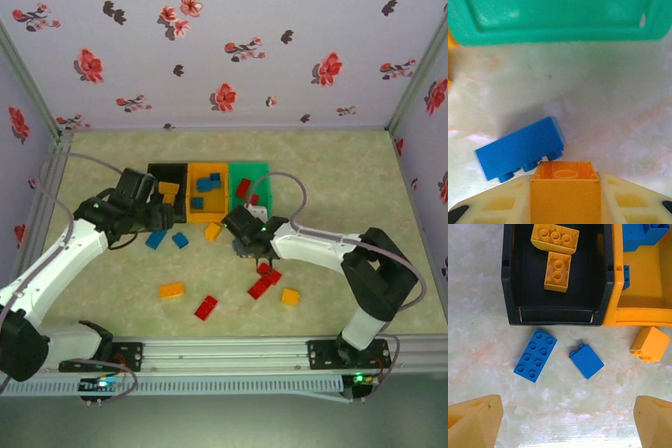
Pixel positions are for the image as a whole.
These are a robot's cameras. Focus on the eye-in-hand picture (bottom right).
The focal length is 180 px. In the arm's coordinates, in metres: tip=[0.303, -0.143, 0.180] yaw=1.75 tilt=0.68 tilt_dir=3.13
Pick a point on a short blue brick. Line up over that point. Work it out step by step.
Short blue brick: pixel (586, 361)
Going straight down, the gripper lands at: (551, 374)
Error right in the picture ≈ 0.047 m
Error up in the picture ≈ 0.019 m
Picture right, in the arm's axes = (cos(yaw), sin(yaw)) = (cos(1.75), sin(1.75)) = (-0.178, 0.984)
Picture up, in the arm's axes = (-sin(yaw), cos(yaw)) = (-0.984, -0.178)
Move = error right · picture right + error up · picture up = 0.047 · (-0.178, 0.984) + 0.019 · (-0.984, -0.178) = (-0.027, 0.043) m
Goal = tip + move = (0.303, -0.143) + (-0.027, 0.043) = (0.276, -0.100) m
Length of the move = √((-0.027)² + 0.043²) = 0.051 m
Lined up before moving (within 0.02 m)? 0.051 ≥ 0.02, so no
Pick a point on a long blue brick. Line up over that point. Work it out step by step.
Long blue brick: pixel (534, 355)
Going straight down, the gripper lands at: (551, 374)
Error right in the picture ≈ -0.023 m
Error up in the picture ≈ 0.025 m
Picture right, in the arm's axes = (cos(yaw), sin(yaw)) = (cos(1.75), sin(1.75)) = (-0.178, 0.984)
Picture up, in the arm's axes = (-sin(yaw), cos(yaw)) = (-0.984, -0.178)
Move = error right · picture right + error up · picture up = -0.023 · (-0.178, 0.984) + 0.025 · (-0.984, -0.178) = (-0.021, -0.027) m
Goal = tip + move = (0.303, -0.143) + (-0.021, -0.027) = (0.282, -0.170) m
Length of the move = √((-0.021)² + (-0.027)²) = 0.034 m
Lined up before moving (within 0.02 m)? 0.034 ≥ 0.02, so no
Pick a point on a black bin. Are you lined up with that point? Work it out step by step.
Black bin: pixel (510, 280)
Going straight down, the gripper lands at: (551, 374)
Error right in the picture ≈ -0.049 m
Error up in the picture ≈ 0.100 m
Picture right, in the arm's axes = (cos(yaw), sin(yaw)) = (cos(1.75), sin(1.75)) = (-0.178, 0.984)
Picture up, in the arm's axes = (-sin(yaw), cos(yaw)) = (-0.984, -0.178)
Move = error right · picture right + error up · picture up = -0.049 · (-0.178, 0.984) + 0.100 · (-0.984, -0.178) = (-0.090, -0.066) m
Goal = tip + move = (0.303, -0.143) + (-0.090, -0.066) = (0.213, -0.209) m
Length of the move = √((-0.090)² + (-0.066)²) = 0.112 m
Lined up (within 0.02 m)? 0.112 ≥ 0.02, so no
